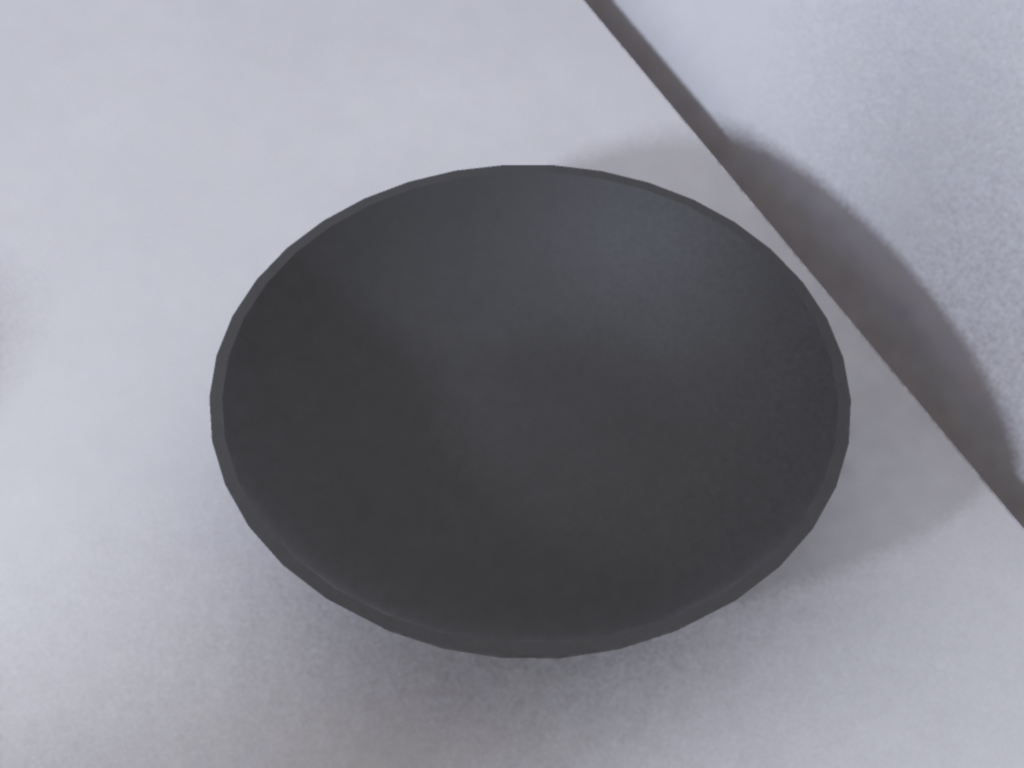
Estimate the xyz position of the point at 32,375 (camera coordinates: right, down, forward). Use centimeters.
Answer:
(-12.8, -0.2, 41.8)

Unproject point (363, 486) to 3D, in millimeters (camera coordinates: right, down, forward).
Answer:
(-37, 25, 388)

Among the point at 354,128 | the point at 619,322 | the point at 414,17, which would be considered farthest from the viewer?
the point at 414,17

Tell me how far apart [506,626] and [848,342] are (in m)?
0.136

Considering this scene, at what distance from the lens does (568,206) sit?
16.51 inches

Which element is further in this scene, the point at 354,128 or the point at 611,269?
the point at 354,128

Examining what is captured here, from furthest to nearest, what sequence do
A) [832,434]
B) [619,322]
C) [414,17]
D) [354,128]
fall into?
[414,17] > [354,128] > [619,322] > [832,434]

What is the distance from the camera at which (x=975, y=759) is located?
0.345 m

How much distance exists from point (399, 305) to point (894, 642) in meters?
0.153

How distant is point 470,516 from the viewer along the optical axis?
0.383m

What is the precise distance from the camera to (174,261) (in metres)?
0.445

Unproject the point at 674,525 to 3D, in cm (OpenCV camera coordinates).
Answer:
(4.0, 3.5, 38.1)

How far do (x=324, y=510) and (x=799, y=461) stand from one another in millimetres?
114

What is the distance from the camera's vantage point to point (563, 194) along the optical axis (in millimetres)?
418

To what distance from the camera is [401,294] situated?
41.6 centimetres

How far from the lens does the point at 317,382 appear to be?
1.303ft

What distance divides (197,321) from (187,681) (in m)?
0.113

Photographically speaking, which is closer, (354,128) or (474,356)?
(474,356)

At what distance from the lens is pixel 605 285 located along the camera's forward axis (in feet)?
1.378

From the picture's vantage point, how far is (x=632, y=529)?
380 millimetres

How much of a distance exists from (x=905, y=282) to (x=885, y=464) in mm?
56

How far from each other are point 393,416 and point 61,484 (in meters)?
0.085
